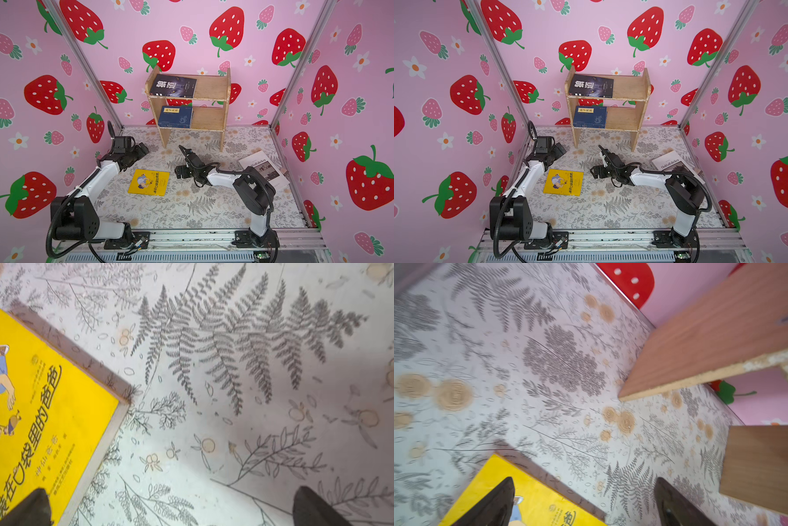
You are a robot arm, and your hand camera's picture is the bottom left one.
From the hand's current position, the yellow book at 26,403 is to the left.
The forward distance from the fingertips along the approach axis to the yellow book at 26,403 is 0.13 m.
